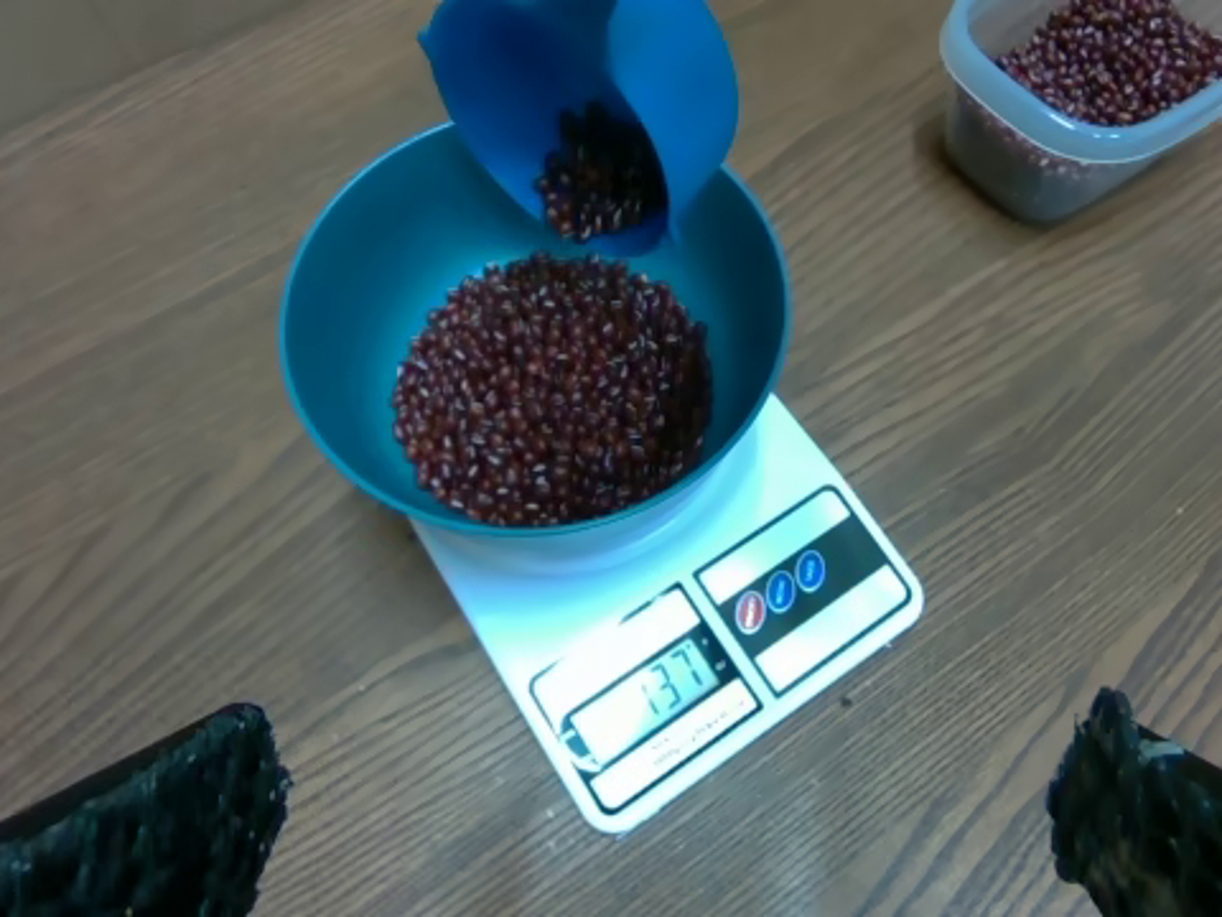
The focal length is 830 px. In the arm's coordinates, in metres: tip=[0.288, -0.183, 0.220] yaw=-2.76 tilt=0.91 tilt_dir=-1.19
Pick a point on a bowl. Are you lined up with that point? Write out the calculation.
Bowl: at (332, 289)
Spot straight below the gripper: (673, 827)
Offset right in the image ≈ -0.123 m
Offset up in the image ≈ 0.169 m
Image right, in the arm's axes = (cos(yaw), sin(yaw)) = (cos(-2.76), sin(-2.76)) = (-0.928, -0.372)
Image up, in the arm's axes = (-sin(yaw), cos(yaw)) = (0.372, -0.928)
Move = offset right × image right + offset up × image up = -0.123 × (-0.928, -0.372) + 0.169 × (0.372, -0.928) = (0.177, -0.111) m
Target = tip + move = (0.288, -0.183) + (0.177, -0.111) = (0.465, -0.294) m
Length of the move = √(0.177² + (-0.111)²) = 0.209 m
Lined up (within 0.02 m)? 0.209 ≥ 0.02, so no
